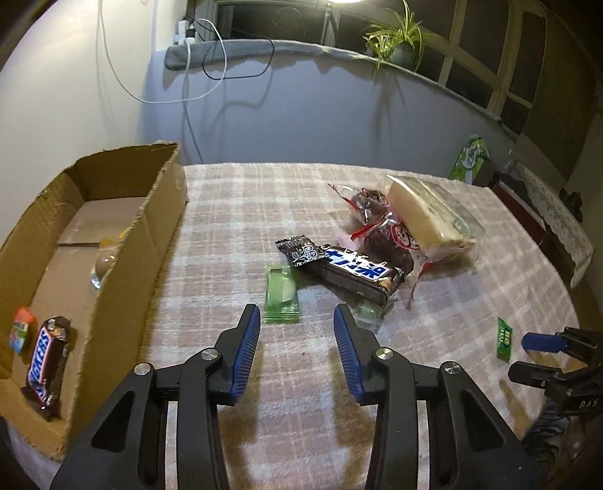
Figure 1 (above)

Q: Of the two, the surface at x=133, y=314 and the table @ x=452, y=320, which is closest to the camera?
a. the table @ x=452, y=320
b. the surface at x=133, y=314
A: b
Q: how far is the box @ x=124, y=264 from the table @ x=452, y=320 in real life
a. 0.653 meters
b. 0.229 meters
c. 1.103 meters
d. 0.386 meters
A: b
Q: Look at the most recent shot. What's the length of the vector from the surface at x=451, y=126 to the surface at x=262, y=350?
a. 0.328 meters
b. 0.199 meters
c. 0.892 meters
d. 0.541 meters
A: c
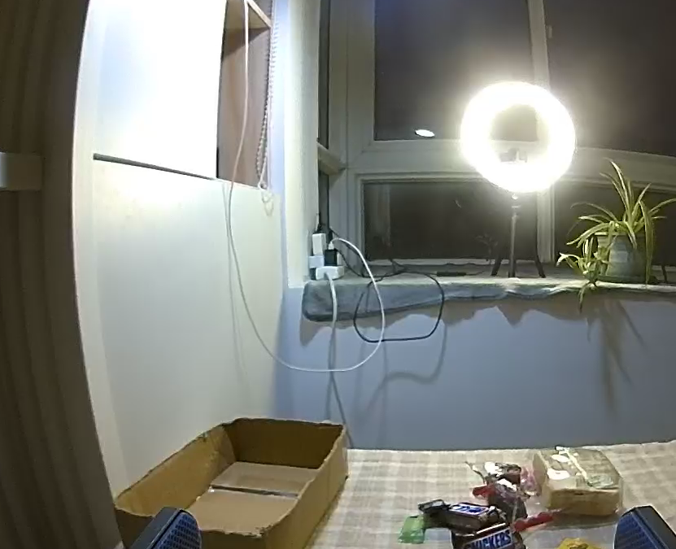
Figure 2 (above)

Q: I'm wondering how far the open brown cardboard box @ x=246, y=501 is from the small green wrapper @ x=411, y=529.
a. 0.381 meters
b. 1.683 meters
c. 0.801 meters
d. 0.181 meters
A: d
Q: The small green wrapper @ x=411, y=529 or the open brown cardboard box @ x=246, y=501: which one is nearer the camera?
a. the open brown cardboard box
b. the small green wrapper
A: b
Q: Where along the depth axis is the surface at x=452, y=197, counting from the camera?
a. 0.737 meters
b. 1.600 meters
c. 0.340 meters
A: b
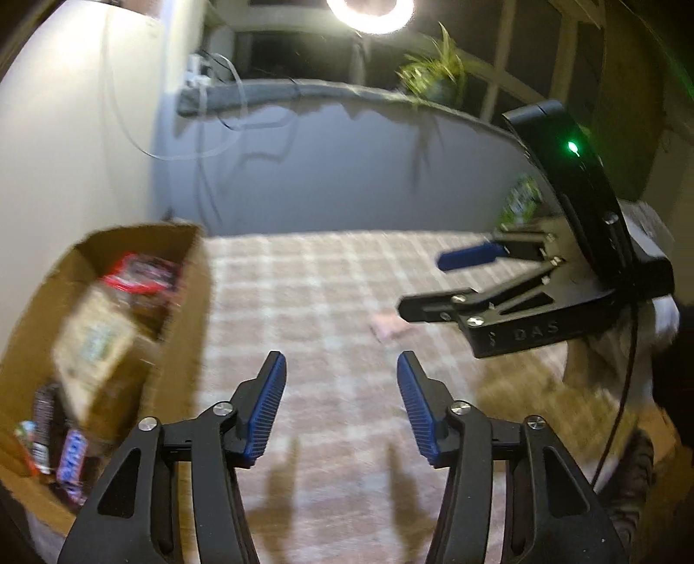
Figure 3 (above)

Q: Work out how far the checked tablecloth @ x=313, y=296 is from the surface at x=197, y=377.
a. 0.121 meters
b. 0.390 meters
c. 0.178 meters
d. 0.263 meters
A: a
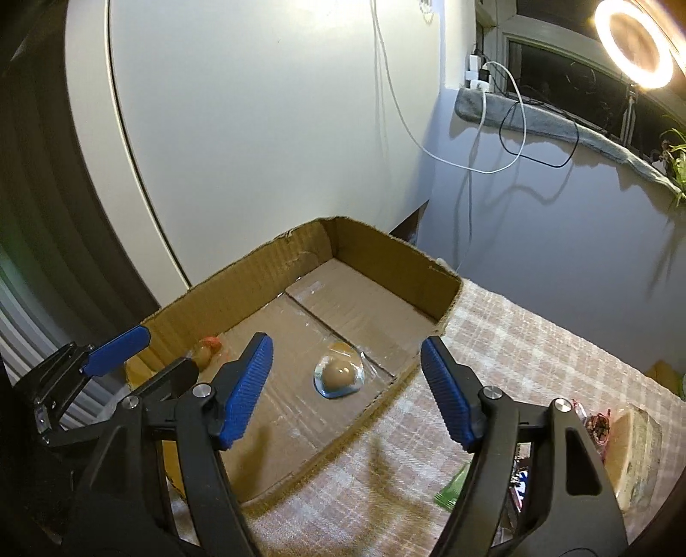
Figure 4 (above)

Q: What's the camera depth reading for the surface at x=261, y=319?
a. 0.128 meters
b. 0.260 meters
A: b
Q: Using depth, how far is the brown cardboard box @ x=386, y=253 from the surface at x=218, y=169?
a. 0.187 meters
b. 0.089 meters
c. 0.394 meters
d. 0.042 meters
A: a
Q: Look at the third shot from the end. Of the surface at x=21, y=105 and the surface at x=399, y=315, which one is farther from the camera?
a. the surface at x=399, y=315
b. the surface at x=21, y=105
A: a
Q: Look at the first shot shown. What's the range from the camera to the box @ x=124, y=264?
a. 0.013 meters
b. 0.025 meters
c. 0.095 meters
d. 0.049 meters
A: c
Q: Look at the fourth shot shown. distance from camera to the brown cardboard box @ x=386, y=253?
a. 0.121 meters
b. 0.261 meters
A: b
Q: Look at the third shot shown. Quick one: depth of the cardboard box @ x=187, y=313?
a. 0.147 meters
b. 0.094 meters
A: a
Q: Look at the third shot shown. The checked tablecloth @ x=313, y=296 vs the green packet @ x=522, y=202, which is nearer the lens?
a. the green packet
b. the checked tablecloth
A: b
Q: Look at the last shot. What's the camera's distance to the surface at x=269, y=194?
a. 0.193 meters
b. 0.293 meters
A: b
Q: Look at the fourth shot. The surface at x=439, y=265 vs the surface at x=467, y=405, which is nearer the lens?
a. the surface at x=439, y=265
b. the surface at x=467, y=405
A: b
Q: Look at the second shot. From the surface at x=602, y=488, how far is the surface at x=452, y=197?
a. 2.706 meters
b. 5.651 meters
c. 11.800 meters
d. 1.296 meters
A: d
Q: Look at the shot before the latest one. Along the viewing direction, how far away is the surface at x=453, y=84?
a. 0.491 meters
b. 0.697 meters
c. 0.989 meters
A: a
